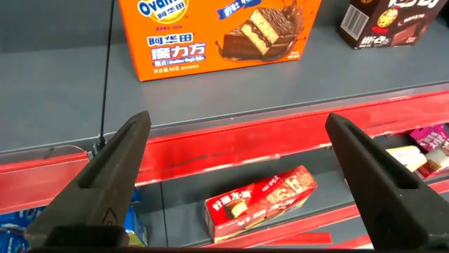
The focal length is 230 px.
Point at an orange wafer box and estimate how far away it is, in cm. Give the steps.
Pixel: (217, 35)
Opposite edges: (128, 40), (306, 40)
Size in the image = 306 − 128 = 178 px
Actual size ≈ 17.7 cm
Distance from the camera = focal length × actual size / size in the image = 230 × 17.7 / 178 = 22.9 cm
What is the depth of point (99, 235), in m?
0.061
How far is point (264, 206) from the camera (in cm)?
46.5
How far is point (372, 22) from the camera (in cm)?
26.1
